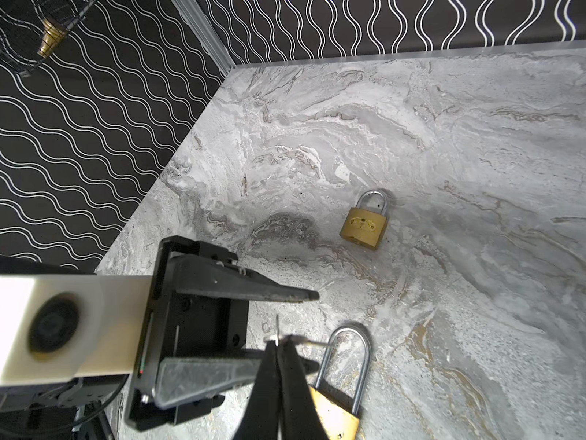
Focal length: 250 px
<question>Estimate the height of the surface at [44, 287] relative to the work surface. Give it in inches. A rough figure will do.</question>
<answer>10</answer>
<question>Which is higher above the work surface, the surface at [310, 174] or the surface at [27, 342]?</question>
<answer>surface at [27, 342]</answer>
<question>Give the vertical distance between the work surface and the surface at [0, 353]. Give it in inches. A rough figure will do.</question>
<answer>10</answer>
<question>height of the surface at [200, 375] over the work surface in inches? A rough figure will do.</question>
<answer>8</answer>
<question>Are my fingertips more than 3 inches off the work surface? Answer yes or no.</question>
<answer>yes</answer>
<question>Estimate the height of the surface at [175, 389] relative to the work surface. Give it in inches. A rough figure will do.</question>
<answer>8</answer>
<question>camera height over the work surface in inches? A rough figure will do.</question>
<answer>12</answer>
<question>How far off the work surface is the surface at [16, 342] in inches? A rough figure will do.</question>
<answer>10</answer>
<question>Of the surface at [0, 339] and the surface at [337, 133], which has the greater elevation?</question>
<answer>surface at [0, 339]</answer>
